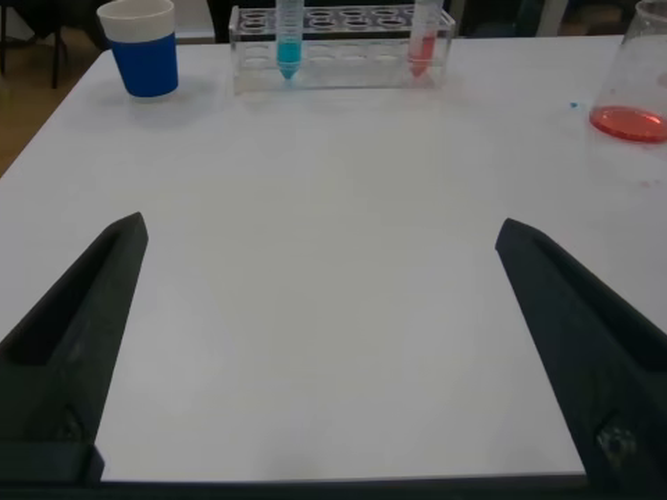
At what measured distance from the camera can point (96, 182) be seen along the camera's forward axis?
367mm

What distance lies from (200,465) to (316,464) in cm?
5.6

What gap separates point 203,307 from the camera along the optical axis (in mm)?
278

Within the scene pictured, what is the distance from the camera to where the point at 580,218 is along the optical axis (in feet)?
1.200

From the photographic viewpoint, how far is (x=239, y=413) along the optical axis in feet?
0.756

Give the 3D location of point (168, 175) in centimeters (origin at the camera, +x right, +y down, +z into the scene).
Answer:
(-14.4, -6.5, 37.9)

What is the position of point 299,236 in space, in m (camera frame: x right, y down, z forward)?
(-0.026, -0.010, 0.333)

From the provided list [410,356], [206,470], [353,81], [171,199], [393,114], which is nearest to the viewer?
[206,470]

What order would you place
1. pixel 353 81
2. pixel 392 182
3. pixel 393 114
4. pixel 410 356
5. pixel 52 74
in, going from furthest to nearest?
pixel 52 74 → pixel 353 81 → pixel 393 114 → pixel 392 182 → pixel 410 356

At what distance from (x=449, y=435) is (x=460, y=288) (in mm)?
103

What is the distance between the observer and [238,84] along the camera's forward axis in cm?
49.8

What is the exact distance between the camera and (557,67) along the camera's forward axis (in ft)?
1.925

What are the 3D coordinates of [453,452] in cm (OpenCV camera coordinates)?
(5.8, 9.9, 22.6)

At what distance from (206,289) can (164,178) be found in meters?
0.140

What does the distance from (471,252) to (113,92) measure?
428mm

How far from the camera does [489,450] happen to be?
0.748ft

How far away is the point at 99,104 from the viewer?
0.469 m

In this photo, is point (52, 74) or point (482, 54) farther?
point (52, 74)

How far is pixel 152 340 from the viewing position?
25.8cm

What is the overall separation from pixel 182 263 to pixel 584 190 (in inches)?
12.91

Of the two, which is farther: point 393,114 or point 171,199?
point 393,114

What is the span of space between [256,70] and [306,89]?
0.061 m

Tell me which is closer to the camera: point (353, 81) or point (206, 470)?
point (206, 470)
